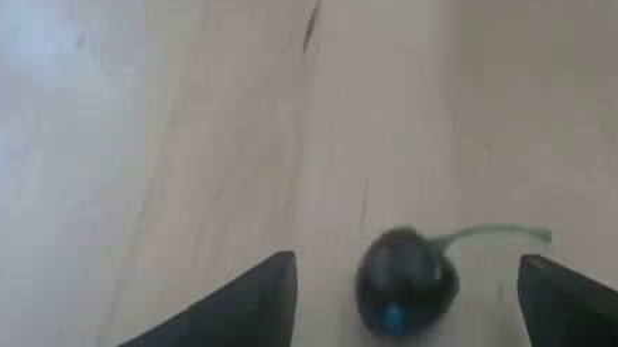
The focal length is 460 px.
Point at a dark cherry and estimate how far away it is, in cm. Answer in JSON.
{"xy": [405, 281], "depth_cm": 10.9}
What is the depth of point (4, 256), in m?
0.133
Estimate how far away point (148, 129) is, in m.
0.154
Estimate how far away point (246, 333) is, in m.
0.070
